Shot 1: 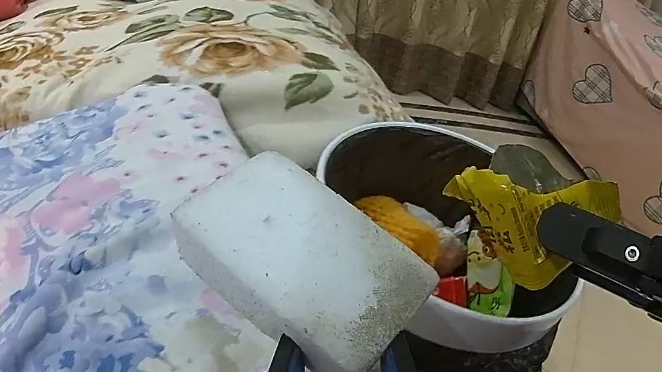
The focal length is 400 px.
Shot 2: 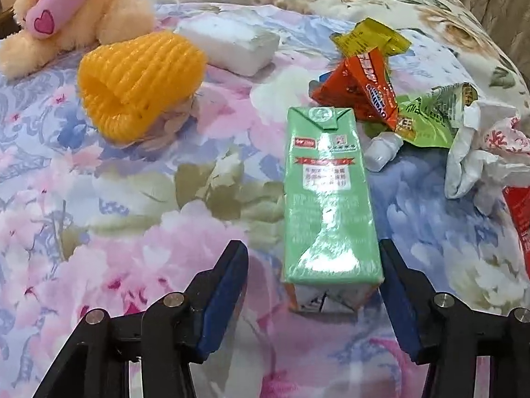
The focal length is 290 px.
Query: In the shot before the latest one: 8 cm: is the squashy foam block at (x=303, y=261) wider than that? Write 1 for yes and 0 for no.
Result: 0
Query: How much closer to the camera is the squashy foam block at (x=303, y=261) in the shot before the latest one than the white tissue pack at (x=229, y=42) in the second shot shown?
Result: 9 cm
